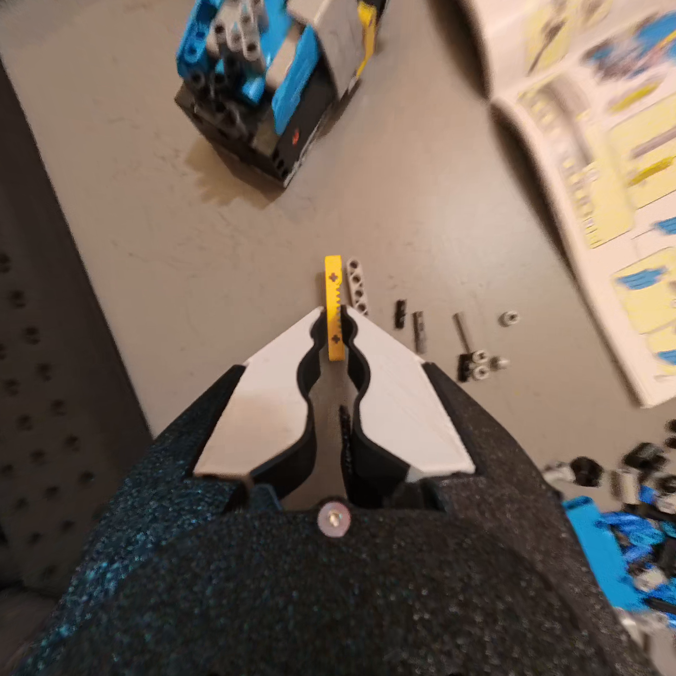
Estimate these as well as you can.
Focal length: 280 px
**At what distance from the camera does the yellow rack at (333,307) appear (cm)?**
It's roughly 15.0 cm from the lens.

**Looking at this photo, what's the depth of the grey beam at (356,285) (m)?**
Roughly 0.158 m from the viewpoint.

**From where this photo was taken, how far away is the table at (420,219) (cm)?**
16.2 cm, roughly.

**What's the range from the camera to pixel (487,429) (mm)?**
That's 73 mm.

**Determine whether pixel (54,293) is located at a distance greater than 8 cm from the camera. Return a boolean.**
True

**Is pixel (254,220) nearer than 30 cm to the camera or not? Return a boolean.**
True

